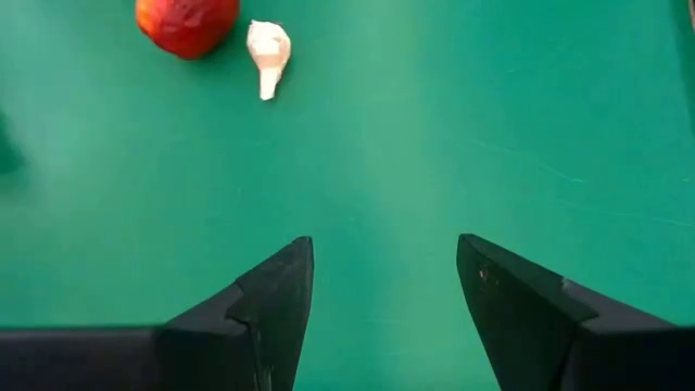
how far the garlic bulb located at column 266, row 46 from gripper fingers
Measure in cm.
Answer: approx 27.0 cm
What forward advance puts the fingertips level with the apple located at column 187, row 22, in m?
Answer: The apple located at column 187, row 22: 0.232 m.
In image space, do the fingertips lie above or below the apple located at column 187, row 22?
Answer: The fingertips appear below the apple located at column 187, row 22 in the frame.
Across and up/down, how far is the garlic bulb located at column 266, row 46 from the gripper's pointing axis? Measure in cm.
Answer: It's 8.2 cm to the left and 7.1 cm up.
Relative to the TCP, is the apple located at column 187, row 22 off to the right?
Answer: No
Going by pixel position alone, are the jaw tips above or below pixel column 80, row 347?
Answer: In the frame, the jaw tips are above pixel column 80, row 347.
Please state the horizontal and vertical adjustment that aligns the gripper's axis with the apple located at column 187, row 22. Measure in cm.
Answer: The in-plane displacement from the gripper axis to the apple located at column 187, row 22 amounts to 14.6 cm to the left and 8.9 cm up.
